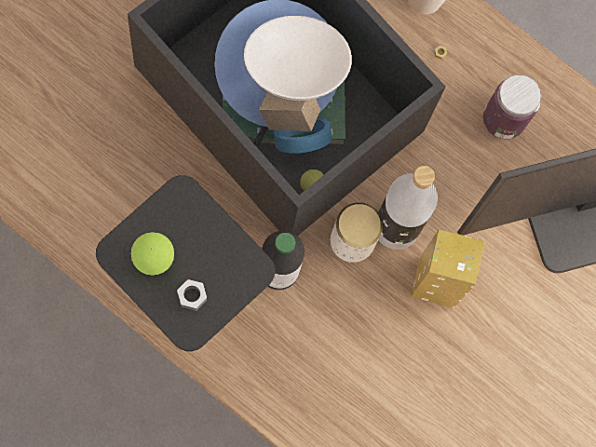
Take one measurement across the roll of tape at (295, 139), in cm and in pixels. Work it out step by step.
Real size: about 9.2 cm
Edges: (275, 146), (331, 129)
Size in pixels = sqrt((331 - 275)^2 + (146 - 129)^2) = 59 px
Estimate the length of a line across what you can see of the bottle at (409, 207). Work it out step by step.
Real size: about 7.3 cm
Edges: (385, 196), (429, 217)
Size in pixels = sqrt((429 - 385)^2 + (217 - 196)^2) = 49 px
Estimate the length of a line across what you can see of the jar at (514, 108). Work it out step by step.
Real size: about 7.4 cm
Edges: (493, 94), (531, 119)
Size in pixels = sqrt((531 - 493)^2 + (119 - 94)^2) = 45 px
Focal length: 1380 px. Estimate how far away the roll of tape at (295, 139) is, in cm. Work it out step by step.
Depth = focal length * real size / size in pixels = 1380 * 9.2 / 59 = 215.2 cm
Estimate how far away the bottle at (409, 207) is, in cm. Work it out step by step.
Depth = focal length * real size / size in pixels = 1380 * 7.3 / 49 = 205.6 cm
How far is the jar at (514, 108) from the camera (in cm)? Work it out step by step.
Depth = focal length * real size / size in pixels = 1380 * 7.4 / 45 = 226.9 cm
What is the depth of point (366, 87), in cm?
233.7
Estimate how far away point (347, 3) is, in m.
2.175
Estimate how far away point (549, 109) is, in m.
2.352
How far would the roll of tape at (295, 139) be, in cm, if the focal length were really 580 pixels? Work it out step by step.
Depth = focal length * real size / size in pixels = 580 * 9.2 / 59 = 90.4 cm
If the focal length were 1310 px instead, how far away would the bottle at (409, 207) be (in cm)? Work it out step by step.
Depth = focal length * real size / size in pixels = 1310 * 7.3 / 49 = 195.2 cm
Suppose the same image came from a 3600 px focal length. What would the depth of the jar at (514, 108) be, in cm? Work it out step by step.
Depth = focal length * real size / size in pixels = 3600 * 7.4 / 45 = 592.0 cm
